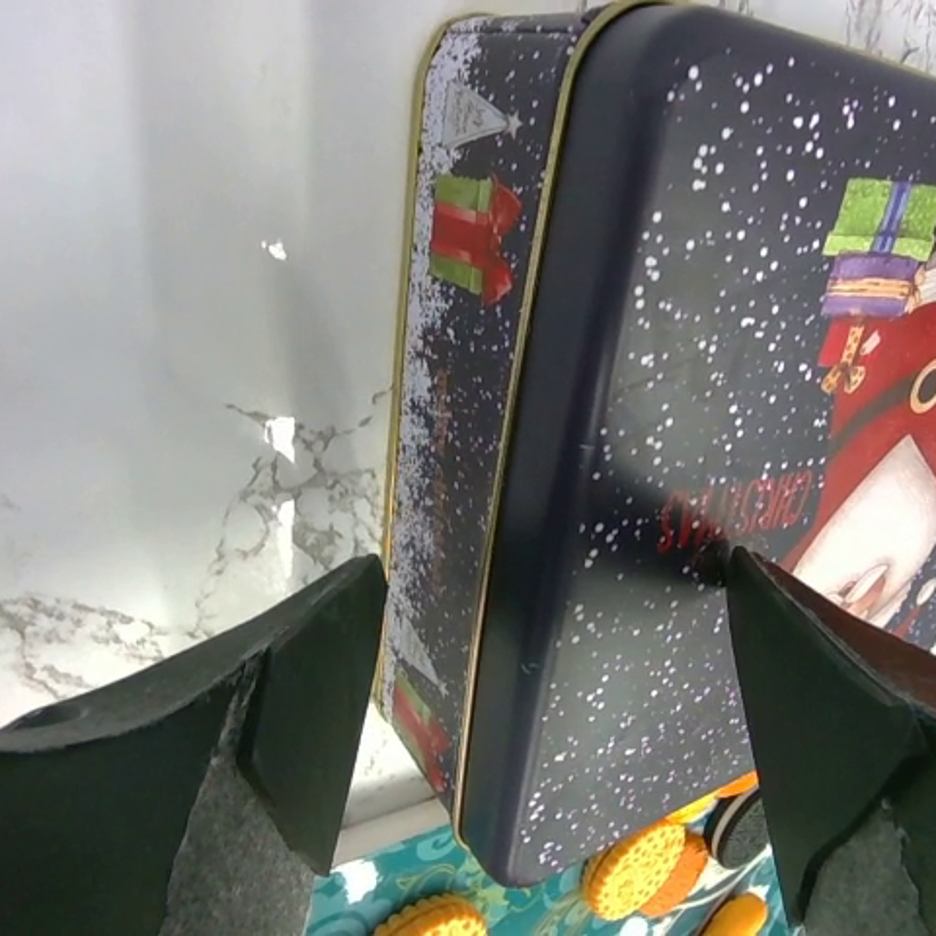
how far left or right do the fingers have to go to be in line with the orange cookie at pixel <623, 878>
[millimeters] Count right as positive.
26
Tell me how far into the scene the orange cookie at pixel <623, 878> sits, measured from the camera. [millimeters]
288
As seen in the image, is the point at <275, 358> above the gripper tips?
yes
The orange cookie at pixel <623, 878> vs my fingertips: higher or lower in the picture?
lower
